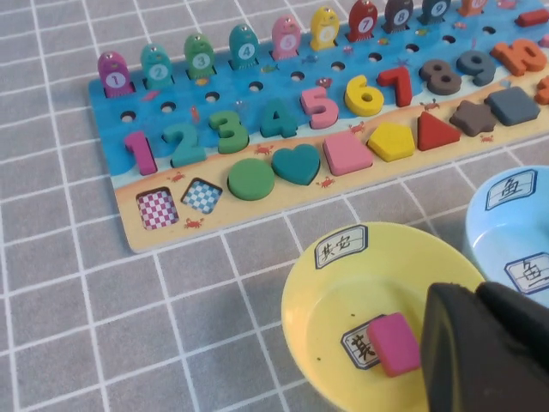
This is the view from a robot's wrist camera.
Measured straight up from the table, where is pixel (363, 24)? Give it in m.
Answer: 0.02
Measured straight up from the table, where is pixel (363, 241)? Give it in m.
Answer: 0.03
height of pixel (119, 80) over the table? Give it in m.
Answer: 0.02
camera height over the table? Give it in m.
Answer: 0.31
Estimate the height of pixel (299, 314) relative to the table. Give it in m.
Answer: 0.02
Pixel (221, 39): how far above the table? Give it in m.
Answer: 0.00
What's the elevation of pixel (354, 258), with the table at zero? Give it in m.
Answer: 0.02
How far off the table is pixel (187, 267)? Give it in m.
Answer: 0.00
